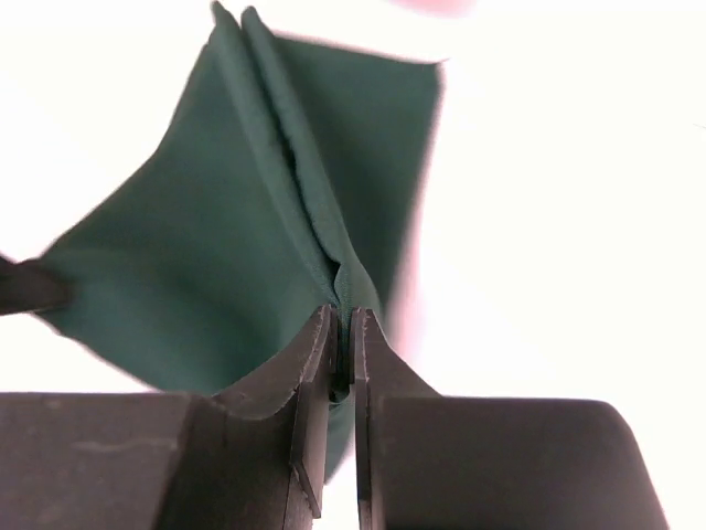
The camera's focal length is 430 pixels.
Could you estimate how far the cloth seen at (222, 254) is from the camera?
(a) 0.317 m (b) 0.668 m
(a)
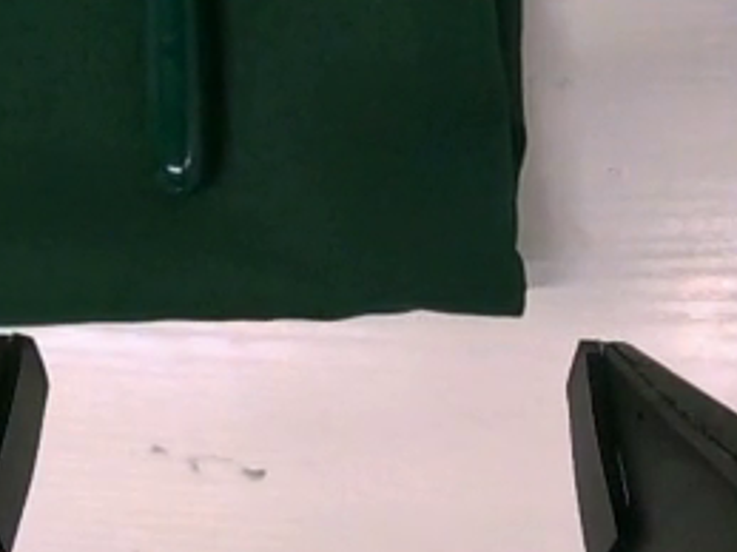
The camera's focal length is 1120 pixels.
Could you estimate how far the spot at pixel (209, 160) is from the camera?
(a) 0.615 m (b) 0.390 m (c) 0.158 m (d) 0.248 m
(d)
